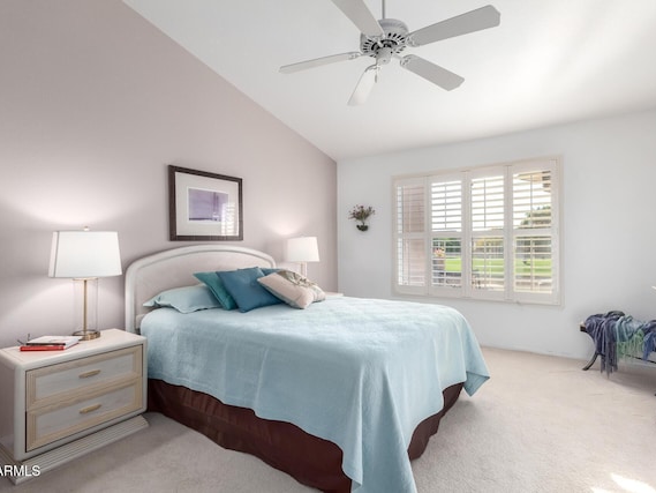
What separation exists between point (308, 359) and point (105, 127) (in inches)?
94.0

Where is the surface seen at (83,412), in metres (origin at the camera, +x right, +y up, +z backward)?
(-1.44, -0.98, -2.21)

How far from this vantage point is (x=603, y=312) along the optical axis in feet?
12.2

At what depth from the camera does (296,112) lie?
14.0ft

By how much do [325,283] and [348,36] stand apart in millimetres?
3160

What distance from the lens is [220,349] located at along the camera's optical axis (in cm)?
230

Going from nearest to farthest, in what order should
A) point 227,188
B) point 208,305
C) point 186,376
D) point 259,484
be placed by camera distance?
point 259,484 → point 186,376 → point 208,305 → point 227,188

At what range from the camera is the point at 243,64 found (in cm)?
353

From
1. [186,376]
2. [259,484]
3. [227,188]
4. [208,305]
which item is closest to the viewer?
[259,484]

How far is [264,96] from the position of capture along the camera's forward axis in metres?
4.02

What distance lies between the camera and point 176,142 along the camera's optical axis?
3371mm

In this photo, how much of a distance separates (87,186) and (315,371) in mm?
2214

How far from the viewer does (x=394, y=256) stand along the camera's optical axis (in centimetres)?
495

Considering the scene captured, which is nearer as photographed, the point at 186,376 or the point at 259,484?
the point at 259,484

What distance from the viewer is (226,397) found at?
220cm

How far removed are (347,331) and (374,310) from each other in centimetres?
67

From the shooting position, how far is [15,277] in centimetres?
240

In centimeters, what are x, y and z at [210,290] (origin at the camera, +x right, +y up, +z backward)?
(-95, -35, -304)

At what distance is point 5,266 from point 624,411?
4.30m

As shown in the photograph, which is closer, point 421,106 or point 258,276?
point 258,276

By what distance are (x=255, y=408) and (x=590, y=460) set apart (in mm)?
1885

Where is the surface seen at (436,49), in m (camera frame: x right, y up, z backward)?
(0.85, 1.55, -2.96)

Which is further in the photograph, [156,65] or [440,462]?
[156,65]
